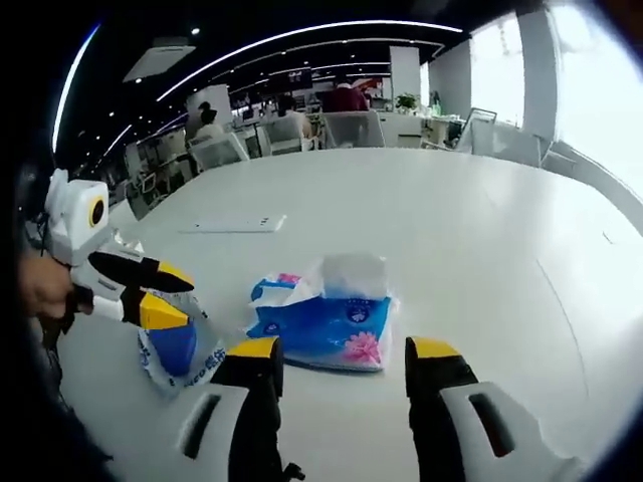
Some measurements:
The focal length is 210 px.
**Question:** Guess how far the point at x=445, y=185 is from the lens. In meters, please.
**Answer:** 0.489 meters

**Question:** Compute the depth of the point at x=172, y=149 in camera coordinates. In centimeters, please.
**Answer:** 308.1 centimeters

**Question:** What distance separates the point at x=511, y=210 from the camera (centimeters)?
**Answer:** 37.7 centimeters

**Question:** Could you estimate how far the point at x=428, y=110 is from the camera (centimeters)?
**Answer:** 253.1 centimeters

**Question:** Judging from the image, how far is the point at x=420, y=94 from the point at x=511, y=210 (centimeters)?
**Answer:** 470.4 centimeters

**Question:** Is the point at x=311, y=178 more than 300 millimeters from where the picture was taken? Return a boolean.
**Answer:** True

